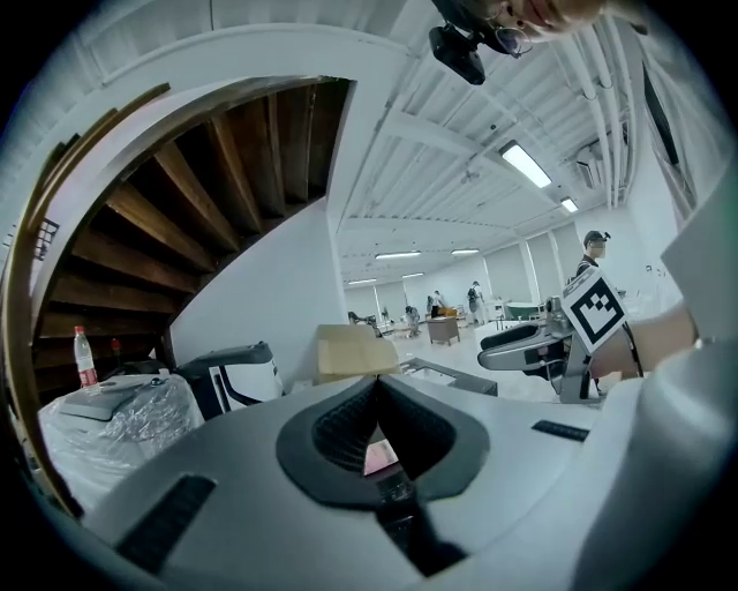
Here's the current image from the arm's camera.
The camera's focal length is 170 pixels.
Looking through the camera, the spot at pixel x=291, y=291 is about 1.57 m away.
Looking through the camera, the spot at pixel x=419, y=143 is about 1.29 m away.
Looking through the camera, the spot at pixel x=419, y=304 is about 5.85 m away.
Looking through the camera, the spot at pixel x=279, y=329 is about 1.49 m away.
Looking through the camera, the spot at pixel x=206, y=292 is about 1.23 m away.
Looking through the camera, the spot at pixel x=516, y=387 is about 1.80 m away.
